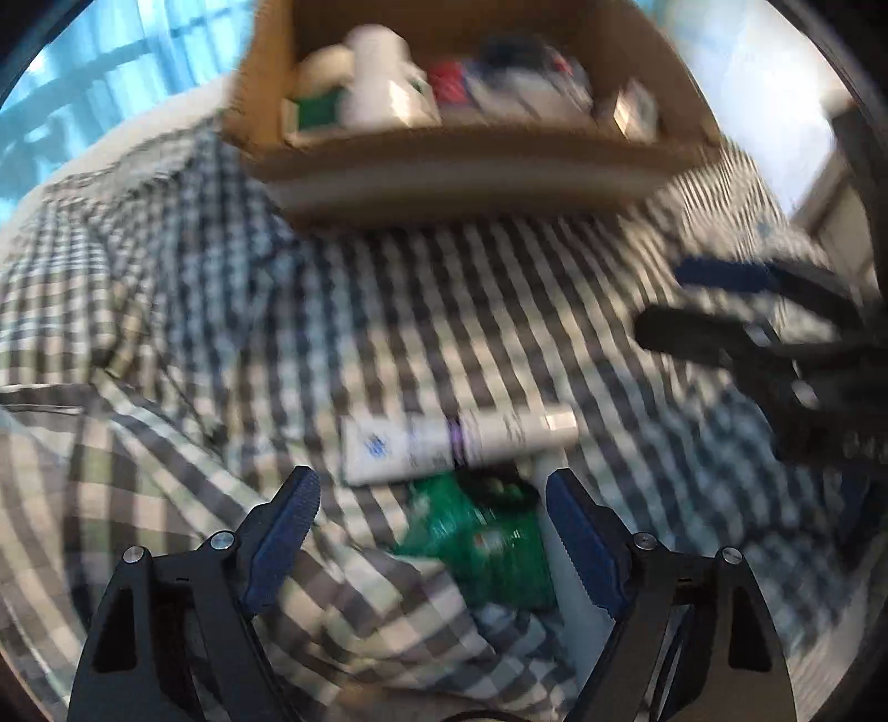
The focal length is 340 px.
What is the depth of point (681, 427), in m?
0.165
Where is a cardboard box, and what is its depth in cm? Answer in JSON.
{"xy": [448, 171], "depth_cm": 14.2}
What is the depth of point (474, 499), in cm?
14.6
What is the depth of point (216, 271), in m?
0.185
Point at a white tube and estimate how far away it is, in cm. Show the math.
Location: (383, 450)
Edges: (343, 451), (577, 439)
Apparent size = √((577 − 343)² + (451 − 439)²) = 234 px
Actual size ≈ 11.4 cm
Depth = focal length × actual size ÷ apparent size = 340 × 11.4 ÷ 234 = 16.6 cm
